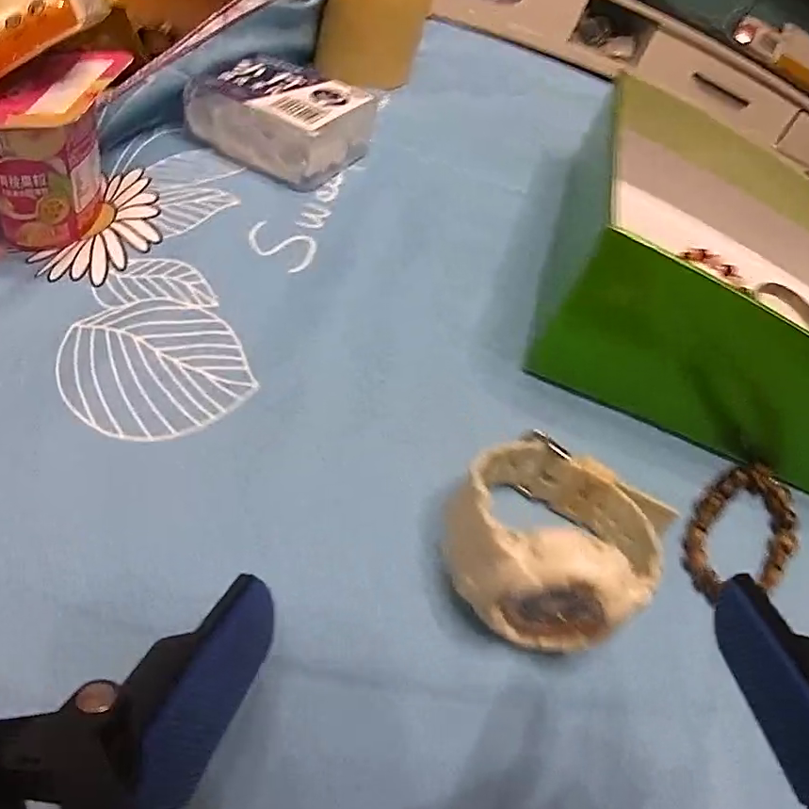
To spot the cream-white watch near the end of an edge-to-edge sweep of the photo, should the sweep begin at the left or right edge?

left

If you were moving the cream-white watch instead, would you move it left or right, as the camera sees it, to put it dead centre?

left

